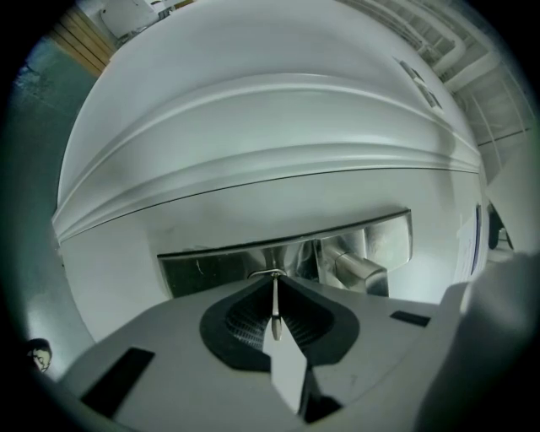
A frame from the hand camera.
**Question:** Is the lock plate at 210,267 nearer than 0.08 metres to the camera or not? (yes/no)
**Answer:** No

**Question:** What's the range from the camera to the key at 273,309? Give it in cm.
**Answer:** Looks like 9.5 centimetres.

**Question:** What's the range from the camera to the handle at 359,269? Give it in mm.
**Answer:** About 76 millimetres from the camera.

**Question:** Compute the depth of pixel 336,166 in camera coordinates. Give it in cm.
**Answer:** It's roughly 12.1 centimetres from the lens.

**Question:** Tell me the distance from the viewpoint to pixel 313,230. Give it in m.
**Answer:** Roughly 0.117 metres from the viewpoint.

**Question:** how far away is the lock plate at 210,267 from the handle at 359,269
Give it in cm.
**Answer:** About 12.4 centimetres.

